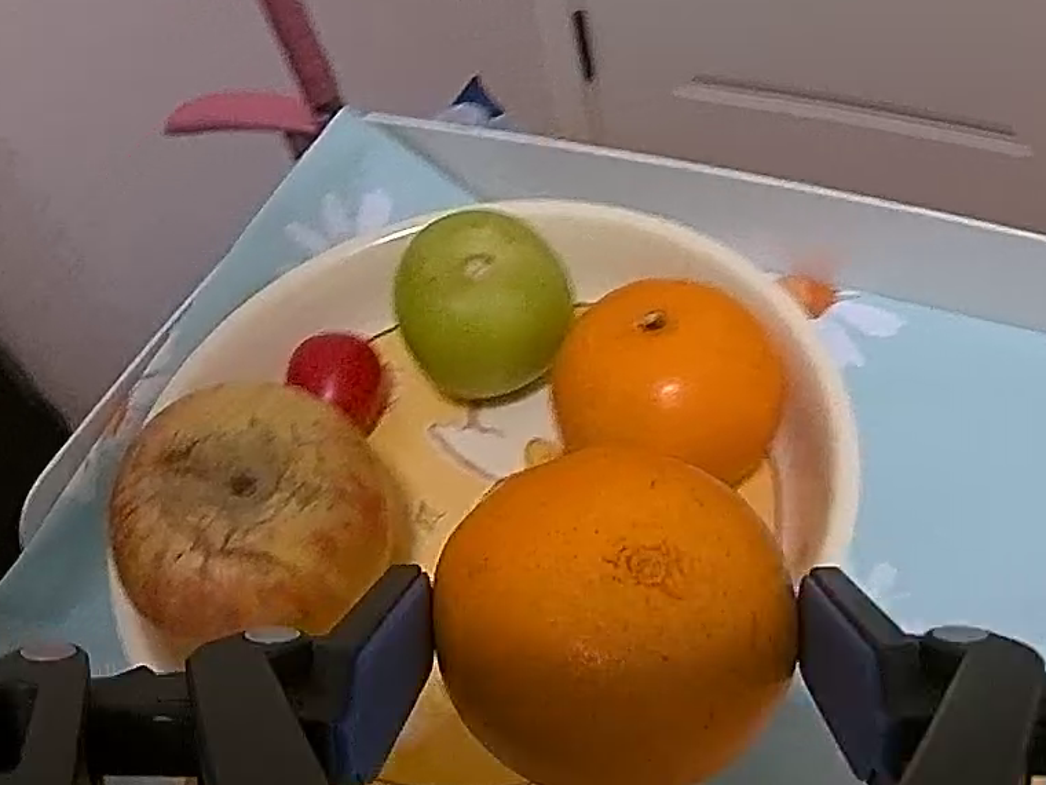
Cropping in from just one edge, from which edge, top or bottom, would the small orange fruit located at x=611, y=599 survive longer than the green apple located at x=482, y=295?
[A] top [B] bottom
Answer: A
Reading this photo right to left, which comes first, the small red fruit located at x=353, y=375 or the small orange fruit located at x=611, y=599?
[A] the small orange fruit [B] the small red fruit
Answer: A
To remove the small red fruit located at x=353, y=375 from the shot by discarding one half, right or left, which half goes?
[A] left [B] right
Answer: A
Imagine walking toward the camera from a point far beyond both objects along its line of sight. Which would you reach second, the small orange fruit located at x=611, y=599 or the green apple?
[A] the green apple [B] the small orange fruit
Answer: B
